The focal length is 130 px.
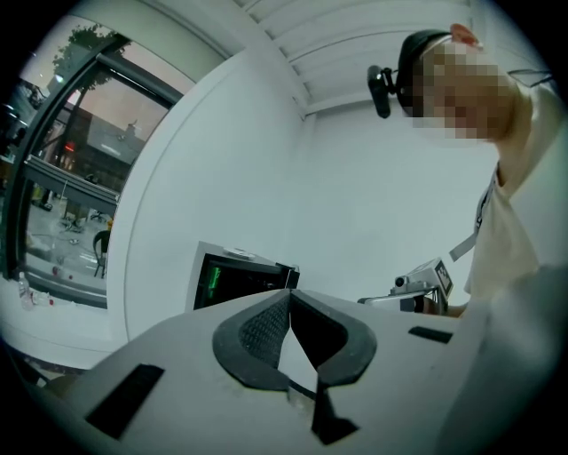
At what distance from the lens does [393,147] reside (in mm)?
796

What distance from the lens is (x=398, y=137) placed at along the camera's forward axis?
31.15 inches

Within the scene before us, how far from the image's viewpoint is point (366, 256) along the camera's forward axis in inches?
28.25

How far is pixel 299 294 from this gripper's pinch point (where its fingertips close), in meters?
0.01

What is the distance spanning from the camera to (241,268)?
48.0 cm

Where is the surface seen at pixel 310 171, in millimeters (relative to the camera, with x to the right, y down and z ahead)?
(207, -458, 1112)

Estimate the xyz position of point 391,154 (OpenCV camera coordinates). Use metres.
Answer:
(0.799, -0.534, 0.793)

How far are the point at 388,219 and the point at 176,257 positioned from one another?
120.8 cm

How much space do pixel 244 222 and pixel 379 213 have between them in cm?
88.5

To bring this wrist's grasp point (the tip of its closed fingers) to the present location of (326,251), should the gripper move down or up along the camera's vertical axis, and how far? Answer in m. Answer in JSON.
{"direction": "down", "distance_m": 0.126}

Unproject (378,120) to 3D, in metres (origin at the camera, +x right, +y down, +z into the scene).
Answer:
(0.866, -0.981, 0.921)

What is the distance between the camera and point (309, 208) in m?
1.01

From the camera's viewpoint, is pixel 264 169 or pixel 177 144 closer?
pixel 177 144

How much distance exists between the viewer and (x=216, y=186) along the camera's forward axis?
70.3 centimetres

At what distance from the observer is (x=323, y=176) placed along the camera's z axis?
1033 millimetres

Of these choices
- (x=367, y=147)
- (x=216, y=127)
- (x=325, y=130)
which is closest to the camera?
(x=216, y=127)

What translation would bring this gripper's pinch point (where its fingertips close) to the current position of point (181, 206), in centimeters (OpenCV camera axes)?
(-52.9, -14.3, 45.6)

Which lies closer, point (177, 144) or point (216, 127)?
point (177, 144)

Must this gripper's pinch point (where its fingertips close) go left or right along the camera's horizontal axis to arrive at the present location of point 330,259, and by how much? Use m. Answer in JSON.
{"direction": "right", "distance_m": 0.275}

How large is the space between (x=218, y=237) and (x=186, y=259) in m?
0.22

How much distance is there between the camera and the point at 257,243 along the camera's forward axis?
3.298ft

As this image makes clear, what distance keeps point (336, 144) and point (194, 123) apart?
1.10m

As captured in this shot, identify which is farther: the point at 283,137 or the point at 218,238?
the point at 283,137

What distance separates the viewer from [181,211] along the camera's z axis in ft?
1.87

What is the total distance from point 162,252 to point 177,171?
40.3 centimetres

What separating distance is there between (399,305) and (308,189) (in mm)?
1014

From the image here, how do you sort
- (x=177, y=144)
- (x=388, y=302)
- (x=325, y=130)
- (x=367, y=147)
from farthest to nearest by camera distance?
(x=325, y=130), (x=367, y=147), (x=177, y=144), (x=388, y=302)
